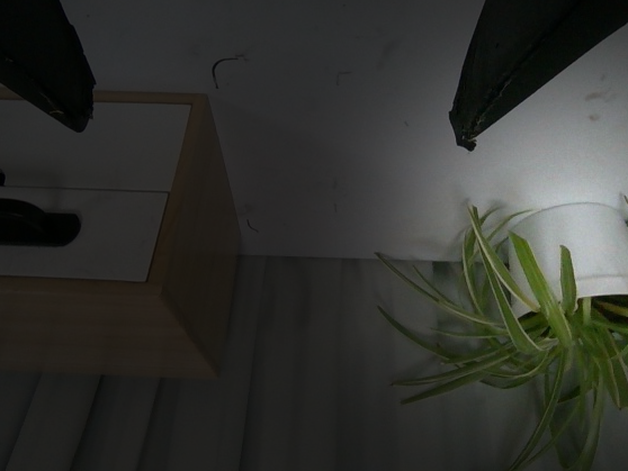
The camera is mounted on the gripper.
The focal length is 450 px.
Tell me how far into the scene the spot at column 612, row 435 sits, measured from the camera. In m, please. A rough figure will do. approximately 0.54 m
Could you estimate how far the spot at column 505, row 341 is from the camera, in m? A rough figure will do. approximately 0.57 m
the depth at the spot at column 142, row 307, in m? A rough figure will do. approximately 0.34 m
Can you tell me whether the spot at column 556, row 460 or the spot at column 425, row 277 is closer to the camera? the spot at column 556, row 460
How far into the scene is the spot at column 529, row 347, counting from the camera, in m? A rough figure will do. approximately 0.47 m
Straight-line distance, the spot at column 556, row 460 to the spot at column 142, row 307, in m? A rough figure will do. approximately 0.51 m
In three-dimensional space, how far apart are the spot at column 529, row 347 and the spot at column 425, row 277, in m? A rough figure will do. approximately 0.24 m
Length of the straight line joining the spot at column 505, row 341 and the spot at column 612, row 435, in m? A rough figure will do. approximately 0.17 m
